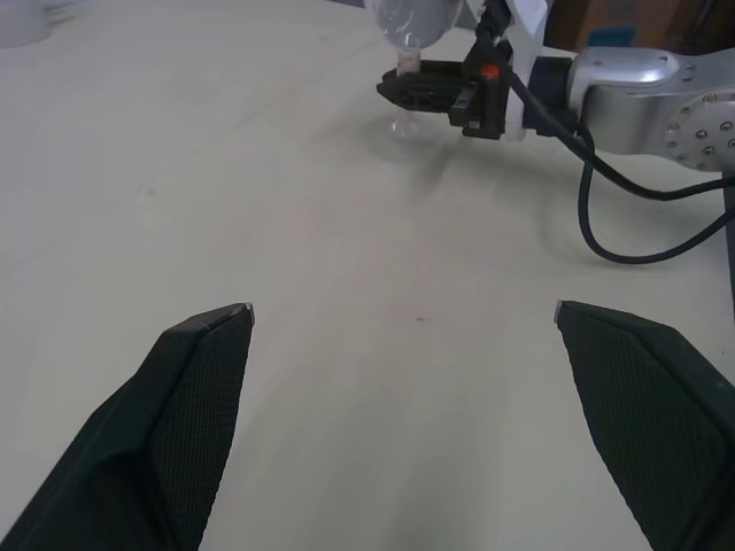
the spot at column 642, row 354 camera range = 3 inches
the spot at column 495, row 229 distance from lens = 13 inches
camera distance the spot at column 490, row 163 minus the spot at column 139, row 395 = 13 inches
